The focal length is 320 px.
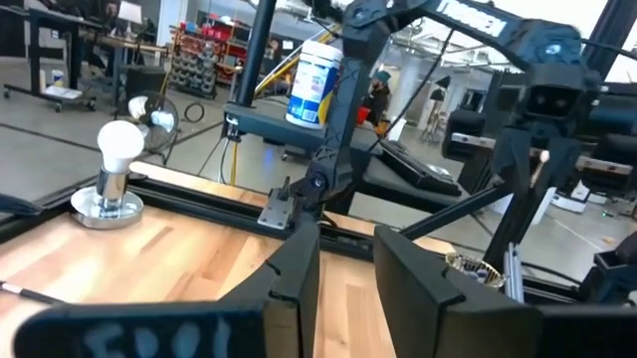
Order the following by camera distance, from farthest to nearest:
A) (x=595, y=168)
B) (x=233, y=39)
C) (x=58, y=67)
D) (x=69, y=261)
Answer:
(x=233, y=39)
(x=58, y=67)
(x=69, y=261)
(x=595, y=168)

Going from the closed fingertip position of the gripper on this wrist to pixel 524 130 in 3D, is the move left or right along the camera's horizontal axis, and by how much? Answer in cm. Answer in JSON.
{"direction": "right", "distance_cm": 19.9}

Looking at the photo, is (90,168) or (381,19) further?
(90,168)

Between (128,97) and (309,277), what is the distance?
12.893ft

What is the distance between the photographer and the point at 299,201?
0.572 m

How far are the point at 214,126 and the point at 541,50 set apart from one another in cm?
426.2

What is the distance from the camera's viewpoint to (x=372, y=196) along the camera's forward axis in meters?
0.921

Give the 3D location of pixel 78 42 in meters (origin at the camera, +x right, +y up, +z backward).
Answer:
(-2.604, 1.496, -3.411)

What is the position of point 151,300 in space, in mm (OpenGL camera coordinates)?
(-199, -140, -375)

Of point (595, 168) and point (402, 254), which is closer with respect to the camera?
point (402, 254)

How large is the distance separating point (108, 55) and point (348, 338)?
15.041ft

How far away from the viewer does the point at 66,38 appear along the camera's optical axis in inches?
131.90

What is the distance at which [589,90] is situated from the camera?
0.312 meters

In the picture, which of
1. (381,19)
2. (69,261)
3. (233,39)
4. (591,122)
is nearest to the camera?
(591,122)

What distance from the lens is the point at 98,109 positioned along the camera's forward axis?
369.5 centimetres

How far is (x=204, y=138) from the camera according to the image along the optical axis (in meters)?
3.705

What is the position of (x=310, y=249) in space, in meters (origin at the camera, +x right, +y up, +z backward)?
(-0.003, -0.017, -0.084)

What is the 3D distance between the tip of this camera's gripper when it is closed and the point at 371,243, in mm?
518

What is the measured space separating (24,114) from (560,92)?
4086 mm

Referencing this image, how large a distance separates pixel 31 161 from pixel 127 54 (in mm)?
2101

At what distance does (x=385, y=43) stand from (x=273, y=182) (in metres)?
2.452

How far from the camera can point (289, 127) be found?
33.72 inches

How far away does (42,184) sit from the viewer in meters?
2.015

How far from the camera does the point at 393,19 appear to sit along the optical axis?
47.6 cm

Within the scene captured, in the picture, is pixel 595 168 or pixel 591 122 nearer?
pixel 595 168

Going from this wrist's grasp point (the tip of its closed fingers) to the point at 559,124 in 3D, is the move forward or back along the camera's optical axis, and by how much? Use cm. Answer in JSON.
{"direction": "forward", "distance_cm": 22.3}

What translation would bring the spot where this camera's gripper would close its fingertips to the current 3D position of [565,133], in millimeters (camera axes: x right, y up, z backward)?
(245, 69, -223)
